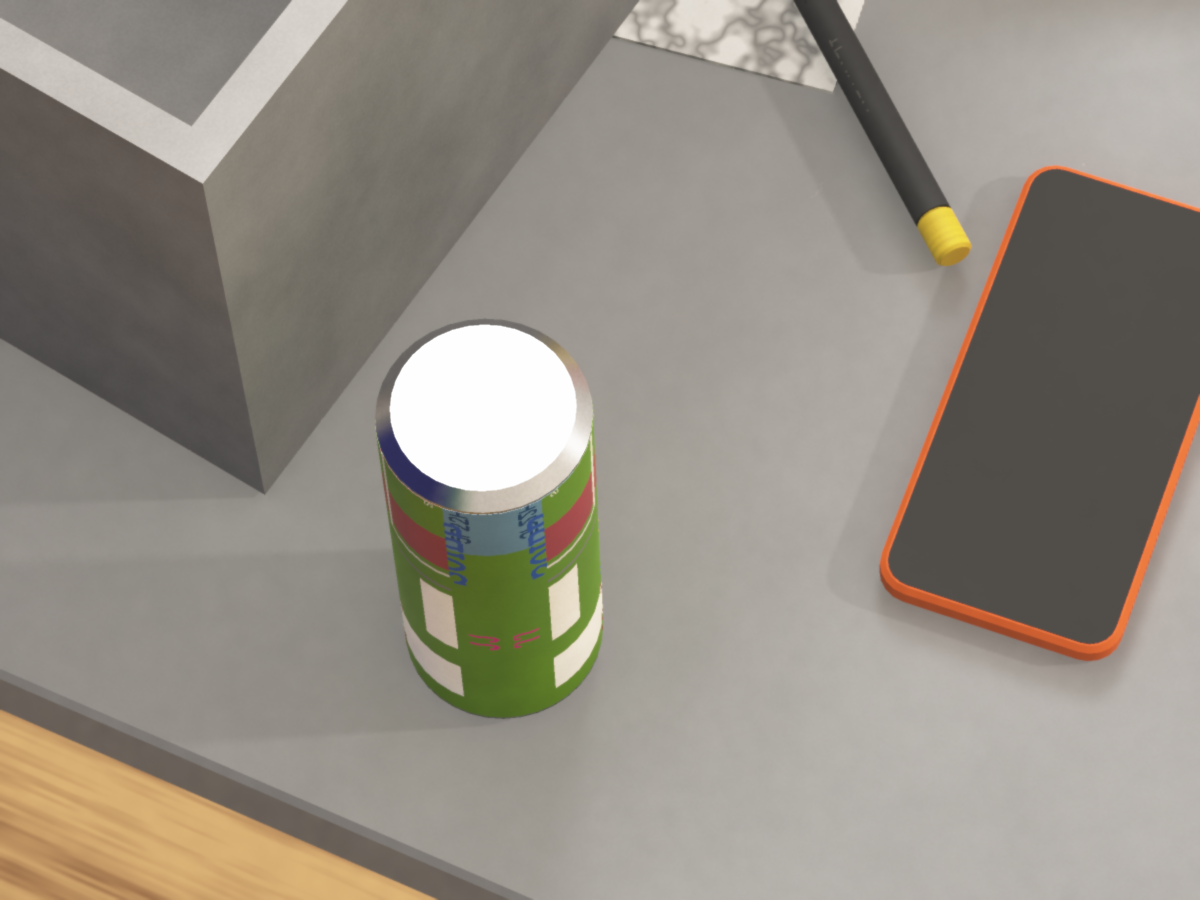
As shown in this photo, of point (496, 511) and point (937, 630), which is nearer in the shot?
point (496, 511)

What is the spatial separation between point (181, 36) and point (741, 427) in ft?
0.665

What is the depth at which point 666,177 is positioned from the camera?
1.257m

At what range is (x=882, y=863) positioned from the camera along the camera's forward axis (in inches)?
45.79

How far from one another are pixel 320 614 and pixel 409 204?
0.372 feet

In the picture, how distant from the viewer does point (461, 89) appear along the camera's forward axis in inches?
46.75

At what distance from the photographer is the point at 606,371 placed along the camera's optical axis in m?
1.230

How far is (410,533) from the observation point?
109.6 cm

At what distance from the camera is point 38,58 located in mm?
1078

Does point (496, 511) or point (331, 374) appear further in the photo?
point (331, 374)

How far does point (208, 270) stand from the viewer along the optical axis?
1104 millimetres

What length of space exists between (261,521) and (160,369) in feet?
0.184

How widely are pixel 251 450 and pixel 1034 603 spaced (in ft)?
0.701

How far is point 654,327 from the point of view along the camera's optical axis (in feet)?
4.054

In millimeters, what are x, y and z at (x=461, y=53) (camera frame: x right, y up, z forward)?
(-37, 105, 1173)

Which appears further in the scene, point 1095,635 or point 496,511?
point 1095,635

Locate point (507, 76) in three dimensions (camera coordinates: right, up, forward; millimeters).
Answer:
(-25, 102, 1215)
